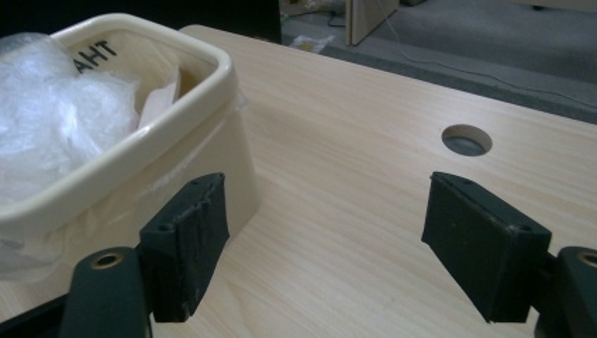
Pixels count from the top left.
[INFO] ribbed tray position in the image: No ribbed tray in this image.
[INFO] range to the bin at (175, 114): 17 centimetres.
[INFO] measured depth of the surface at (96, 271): 6 centimetres.
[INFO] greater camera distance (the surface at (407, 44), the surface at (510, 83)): The surface at (407, 44).
